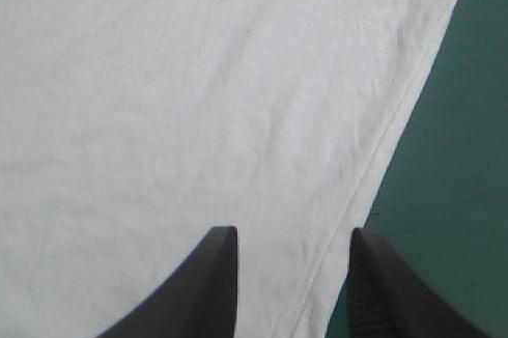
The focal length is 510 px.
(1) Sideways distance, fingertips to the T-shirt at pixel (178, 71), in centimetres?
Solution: 6.7 centimetres left
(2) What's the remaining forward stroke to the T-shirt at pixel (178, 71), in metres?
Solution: 0.195 metres
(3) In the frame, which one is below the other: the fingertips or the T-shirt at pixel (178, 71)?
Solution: the fingertips
